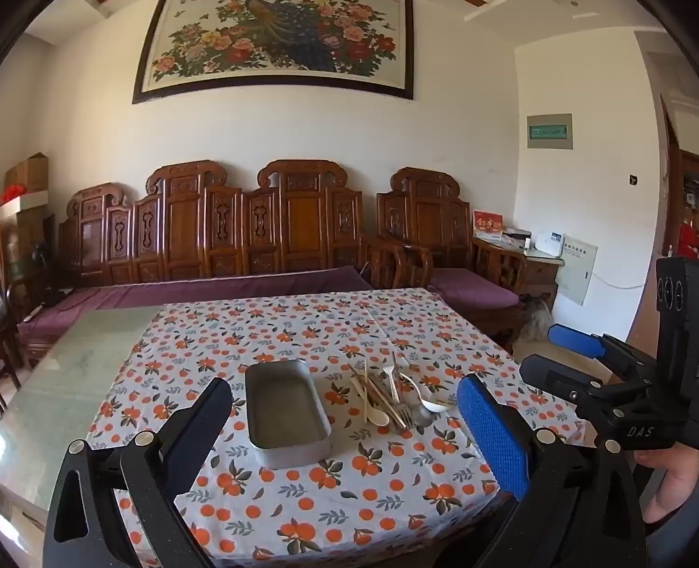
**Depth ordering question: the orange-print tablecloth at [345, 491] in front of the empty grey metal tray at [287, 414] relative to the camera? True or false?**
true

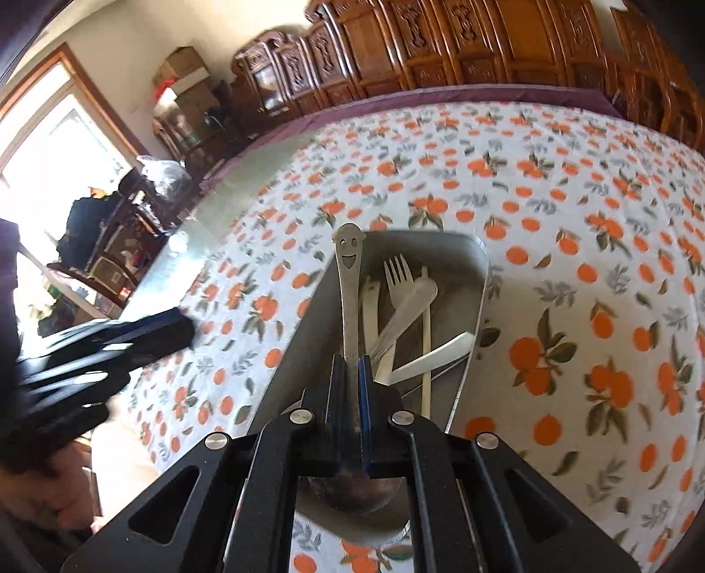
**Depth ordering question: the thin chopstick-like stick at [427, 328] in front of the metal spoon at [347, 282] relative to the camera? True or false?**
false

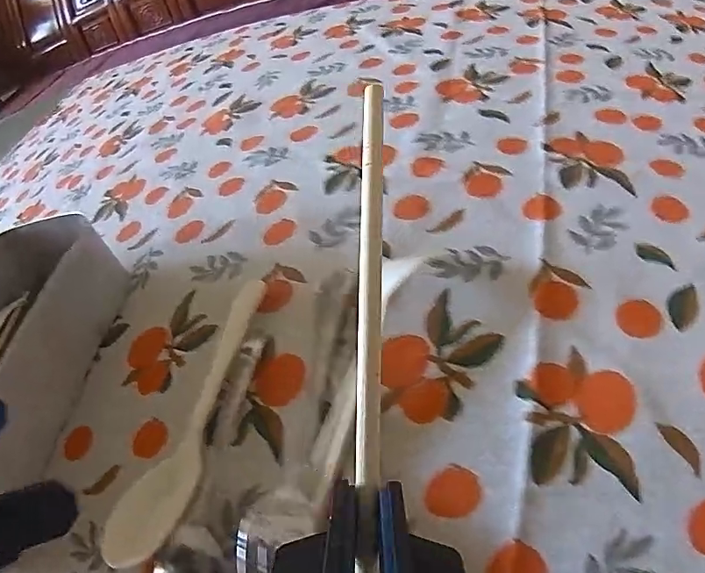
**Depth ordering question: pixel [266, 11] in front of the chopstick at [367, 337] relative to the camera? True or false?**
false

